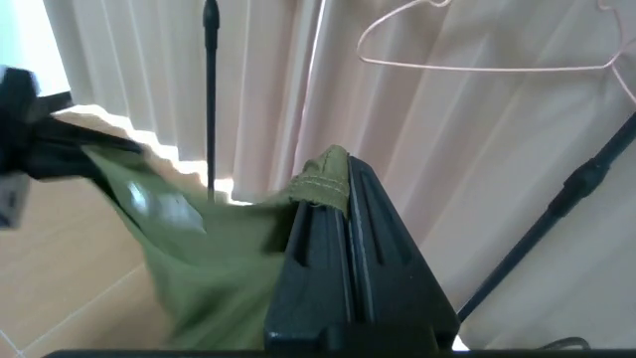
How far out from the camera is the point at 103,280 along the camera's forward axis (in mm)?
1043

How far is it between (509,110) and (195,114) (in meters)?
1.01

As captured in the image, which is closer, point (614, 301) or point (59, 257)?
point (614, 301)

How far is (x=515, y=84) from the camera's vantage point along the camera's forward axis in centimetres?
66.9

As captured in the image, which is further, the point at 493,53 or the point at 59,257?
the point at 59,257

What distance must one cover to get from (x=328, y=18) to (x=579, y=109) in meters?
0.57

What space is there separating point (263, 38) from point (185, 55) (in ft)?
1.14

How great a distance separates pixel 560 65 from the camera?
0.62 meters

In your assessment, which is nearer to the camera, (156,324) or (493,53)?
(493,53)

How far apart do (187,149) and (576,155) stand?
128.6 centimetres

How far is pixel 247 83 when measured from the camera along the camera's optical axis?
1.01 meters

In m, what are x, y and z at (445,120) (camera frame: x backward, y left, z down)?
(-0.780, -0.312, -0.139)

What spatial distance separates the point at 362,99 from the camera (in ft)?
2.82

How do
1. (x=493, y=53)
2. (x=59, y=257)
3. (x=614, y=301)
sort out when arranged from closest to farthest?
1. (x=493, y=53)
2. (x=614, y=301)
3. (x=59, y=257)

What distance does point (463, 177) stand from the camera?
0.84m

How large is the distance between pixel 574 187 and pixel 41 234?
1508mm

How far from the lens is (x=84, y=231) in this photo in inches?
45.93

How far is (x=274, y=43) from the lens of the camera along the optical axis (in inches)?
33.73

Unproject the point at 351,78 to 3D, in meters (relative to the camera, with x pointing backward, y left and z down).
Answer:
(-0.830, -0.090, -0.257)

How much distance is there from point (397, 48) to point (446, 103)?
0.567ft

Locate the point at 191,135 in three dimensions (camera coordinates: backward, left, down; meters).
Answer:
(-1.293, 0.496, -0.172)

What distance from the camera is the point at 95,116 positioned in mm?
1530

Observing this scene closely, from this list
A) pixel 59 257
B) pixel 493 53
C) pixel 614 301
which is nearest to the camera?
pixel 493 53
